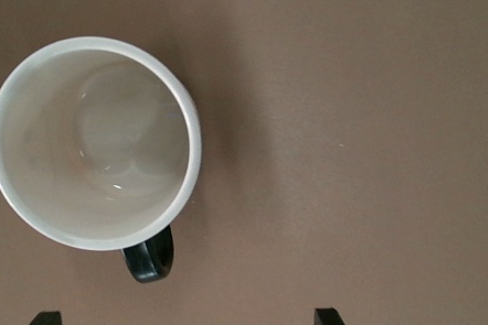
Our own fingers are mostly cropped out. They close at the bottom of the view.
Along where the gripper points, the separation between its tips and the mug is 5 inches.
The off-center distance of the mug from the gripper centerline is 3 inches left.
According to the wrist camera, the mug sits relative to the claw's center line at 2 inches up.
